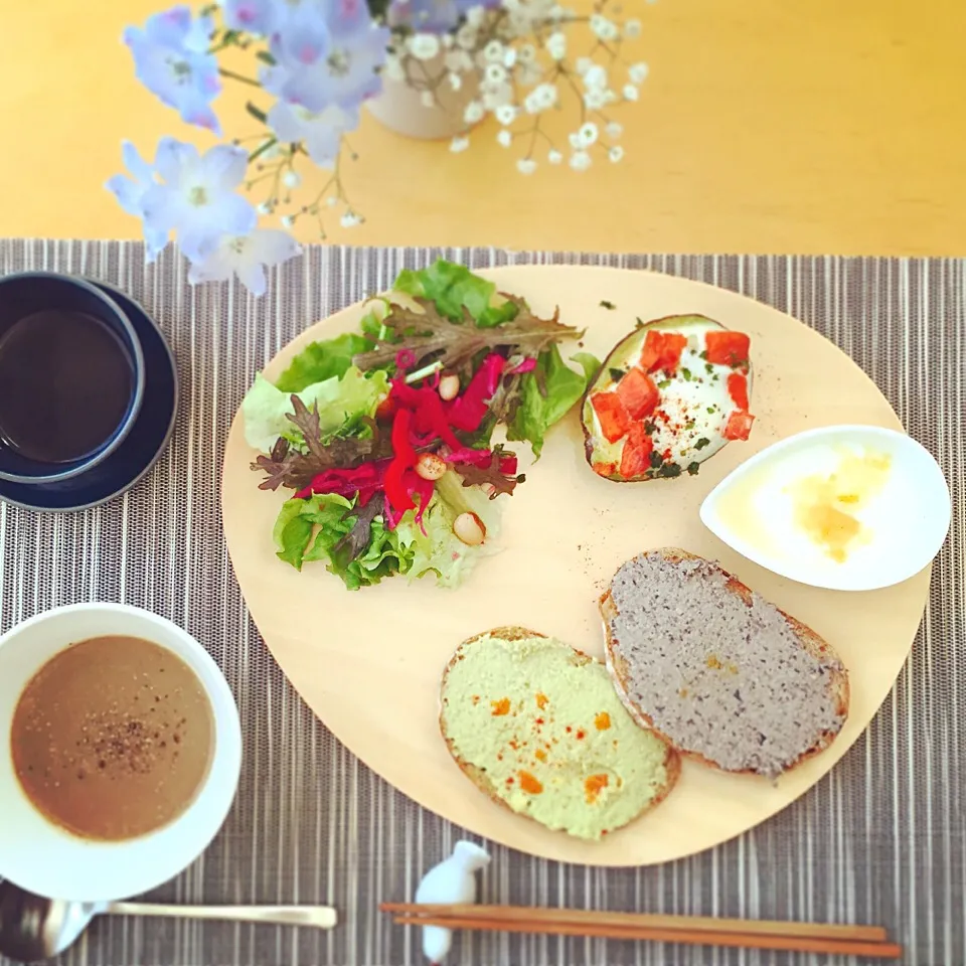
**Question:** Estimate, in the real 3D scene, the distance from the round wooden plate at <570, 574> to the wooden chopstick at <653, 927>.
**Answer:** Around 15.7 cm

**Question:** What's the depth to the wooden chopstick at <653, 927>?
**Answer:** Around 60.9 cm

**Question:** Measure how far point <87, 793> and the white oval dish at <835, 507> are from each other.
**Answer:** Around 34.6 cm

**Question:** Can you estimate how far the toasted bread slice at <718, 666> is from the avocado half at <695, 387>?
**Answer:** Around 12.3 cm

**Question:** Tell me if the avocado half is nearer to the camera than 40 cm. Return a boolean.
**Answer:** False

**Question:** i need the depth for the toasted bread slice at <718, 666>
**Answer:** Around 61.6 cm

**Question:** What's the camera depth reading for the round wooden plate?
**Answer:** Around 62.3 cm

